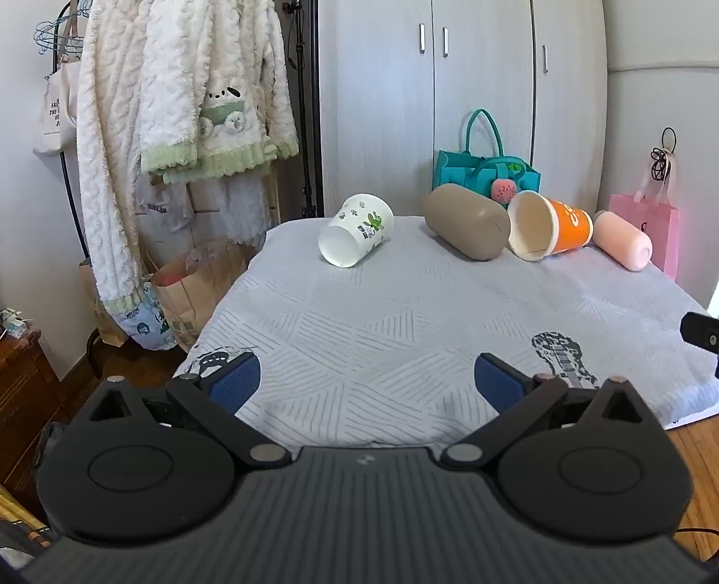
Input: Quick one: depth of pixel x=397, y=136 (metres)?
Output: 0.958 metres.
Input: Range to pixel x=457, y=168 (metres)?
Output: 0.821 metres.
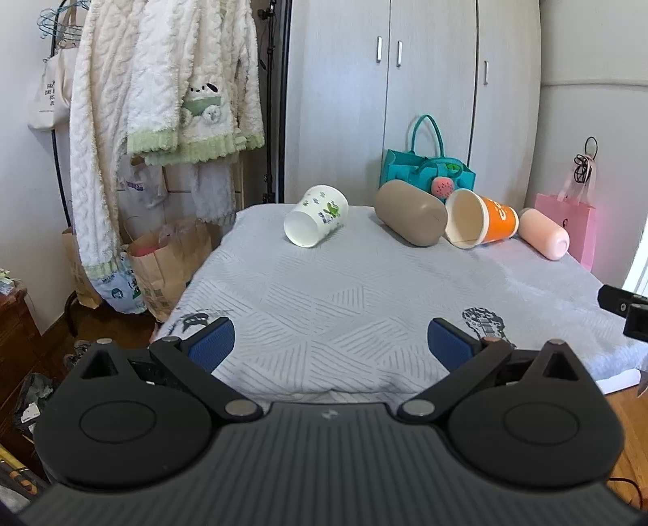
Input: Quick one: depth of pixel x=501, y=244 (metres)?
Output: 0.461 metres.
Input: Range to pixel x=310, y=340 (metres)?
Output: 0.242 metres.
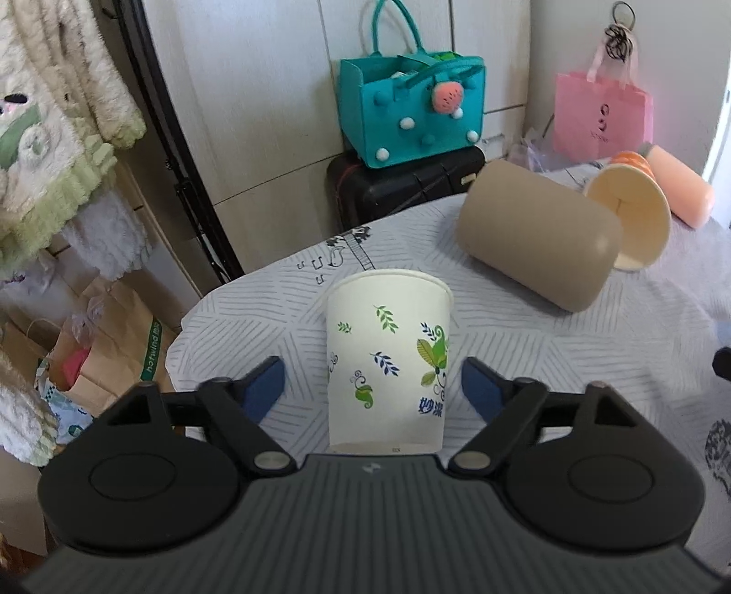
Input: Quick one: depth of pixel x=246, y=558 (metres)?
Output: 0.035 metres.
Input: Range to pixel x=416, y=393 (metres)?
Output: 0.139 metres.
